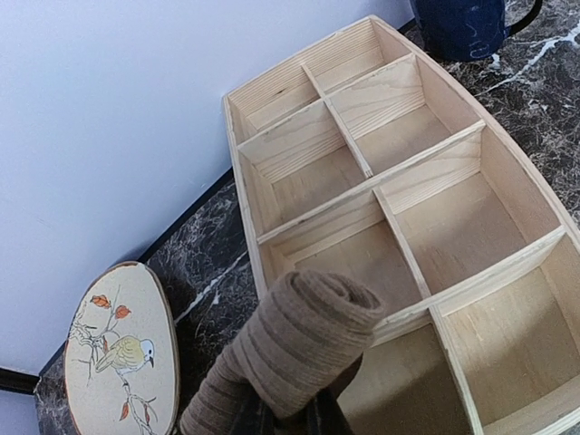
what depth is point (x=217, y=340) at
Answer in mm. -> 225 millimeters
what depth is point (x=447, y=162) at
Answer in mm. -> 164 millimeters
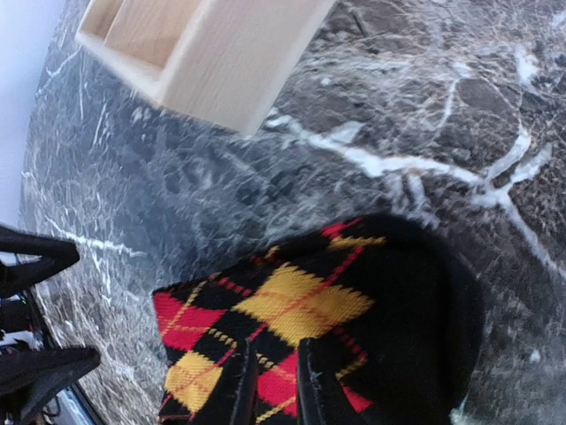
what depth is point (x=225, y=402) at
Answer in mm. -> 66 millimeters
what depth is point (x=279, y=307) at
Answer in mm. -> 113 millimeters
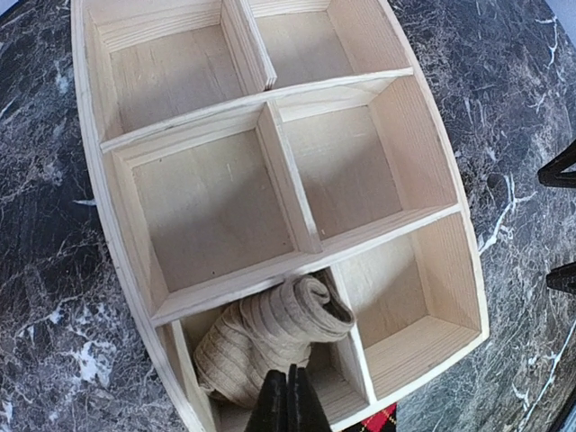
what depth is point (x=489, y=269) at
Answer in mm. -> 204 millimeters
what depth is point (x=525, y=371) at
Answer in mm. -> 216 millimeters
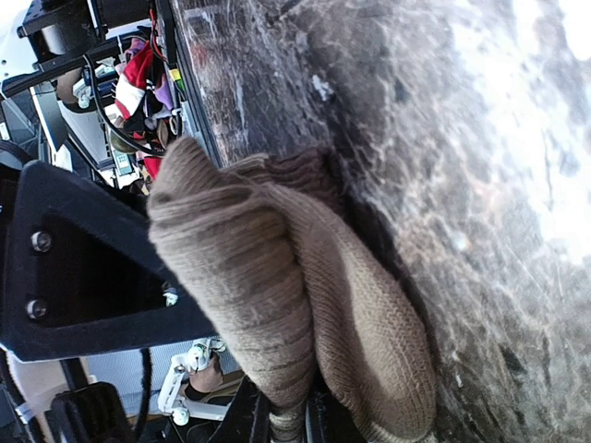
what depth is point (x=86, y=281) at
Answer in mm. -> 89 millimeters
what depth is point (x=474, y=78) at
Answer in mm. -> 27 millimeters
